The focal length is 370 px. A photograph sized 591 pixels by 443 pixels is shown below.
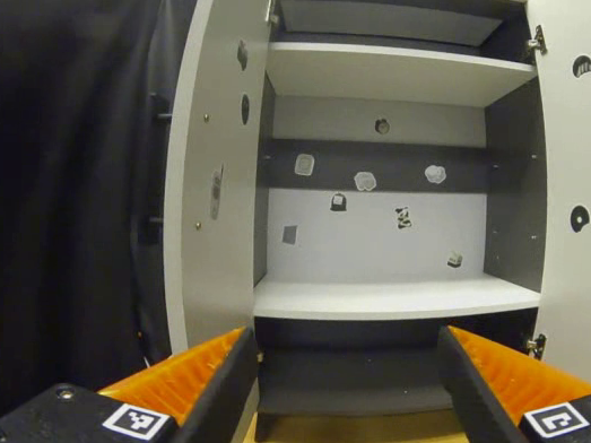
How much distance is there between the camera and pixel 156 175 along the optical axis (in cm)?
93.1

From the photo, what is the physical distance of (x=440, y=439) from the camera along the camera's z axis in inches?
20.79

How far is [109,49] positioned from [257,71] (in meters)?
0.535

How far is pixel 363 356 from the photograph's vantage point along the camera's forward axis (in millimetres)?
789

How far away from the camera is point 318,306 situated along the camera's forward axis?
0.546m

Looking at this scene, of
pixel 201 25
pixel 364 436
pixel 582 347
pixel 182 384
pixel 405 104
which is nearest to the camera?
pixel 182 384

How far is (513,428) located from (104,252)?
0.941 m

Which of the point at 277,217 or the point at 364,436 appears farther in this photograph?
the point at 277,217

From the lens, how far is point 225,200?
375mm

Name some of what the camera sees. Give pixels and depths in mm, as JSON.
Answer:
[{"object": "shoe cabinet", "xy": [398, 102], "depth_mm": 742}]

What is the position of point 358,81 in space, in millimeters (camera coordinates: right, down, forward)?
(114, -295, 620)

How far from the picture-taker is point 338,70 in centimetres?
56.4

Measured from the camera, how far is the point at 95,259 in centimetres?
79.3

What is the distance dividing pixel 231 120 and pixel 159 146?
2.120ft

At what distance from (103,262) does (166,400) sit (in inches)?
33.97

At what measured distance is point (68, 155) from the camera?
0.653 m

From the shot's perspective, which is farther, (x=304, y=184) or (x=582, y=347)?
(x=304, y=184)

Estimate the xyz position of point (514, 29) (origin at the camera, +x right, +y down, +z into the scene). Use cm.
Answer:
(40.7, -40.4, 49.7)
